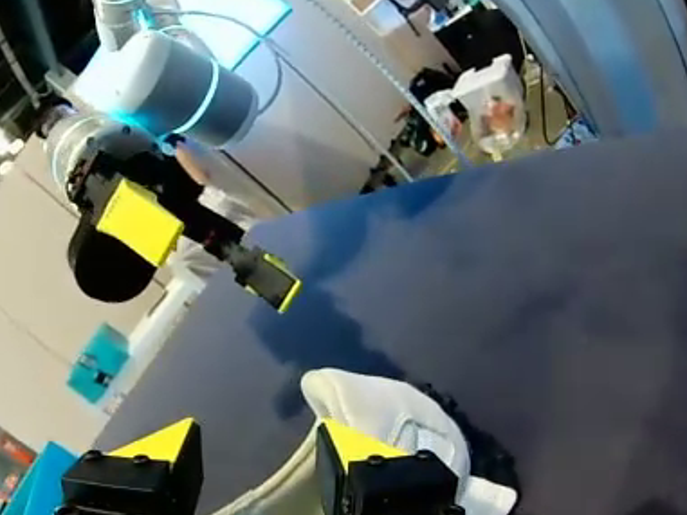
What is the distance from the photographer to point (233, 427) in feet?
1.283

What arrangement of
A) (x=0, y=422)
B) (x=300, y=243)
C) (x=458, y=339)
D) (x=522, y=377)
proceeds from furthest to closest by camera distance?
(x=0, y=422)
(x=300, y=243)
(x=458, y=339)
(x=522, y=377)

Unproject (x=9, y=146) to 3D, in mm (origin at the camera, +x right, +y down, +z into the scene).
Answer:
(-4761, -1779, 3840)

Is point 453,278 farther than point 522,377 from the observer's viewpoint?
Yes

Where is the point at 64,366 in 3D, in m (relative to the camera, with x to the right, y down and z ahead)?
(-1.623, 0.648, 1.741)

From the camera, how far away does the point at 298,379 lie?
14.86 inches

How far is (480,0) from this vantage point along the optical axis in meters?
1.873

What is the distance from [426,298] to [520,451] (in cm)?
17.0

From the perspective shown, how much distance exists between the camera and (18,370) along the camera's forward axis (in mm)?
1603

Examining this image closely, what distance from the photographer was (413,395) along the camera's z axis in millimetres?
157

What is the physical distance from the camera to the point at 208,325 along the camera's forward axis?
712 mm

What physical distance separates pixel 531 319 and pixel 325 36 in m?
2.579

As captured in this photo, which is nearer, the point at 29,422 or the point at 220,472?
the point at 220,472

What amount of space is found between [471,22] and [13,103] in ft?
18.995

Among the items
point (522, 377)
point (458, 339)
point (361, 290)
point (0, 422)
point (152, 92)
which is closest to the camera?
point (522, 377)

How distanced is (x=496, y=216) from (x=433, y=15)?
2.362 m

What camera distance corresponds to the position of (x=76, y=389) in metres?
1.228

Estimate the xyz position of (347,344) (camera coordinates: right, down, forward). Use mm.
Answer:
(5, 84, 365)

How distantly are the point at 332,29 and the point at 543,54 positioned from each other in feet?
7.155

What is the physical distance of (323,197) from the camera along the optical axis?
2.428m

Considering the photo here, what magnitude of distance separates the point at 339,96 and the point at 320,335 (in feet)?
7.526

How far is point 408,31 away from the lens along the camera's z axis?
7.991 feet

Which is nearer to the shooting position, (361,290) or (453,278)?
(453,278)
